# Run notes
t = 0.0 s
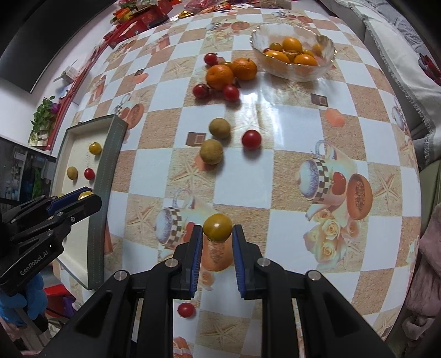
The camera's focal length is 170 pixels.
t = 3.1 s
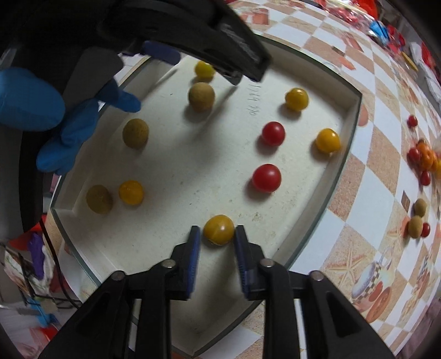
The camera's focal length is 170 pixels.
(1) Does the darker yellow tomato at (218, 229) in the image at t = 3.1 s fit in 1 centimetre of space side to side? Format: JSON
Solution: {"answer": false}
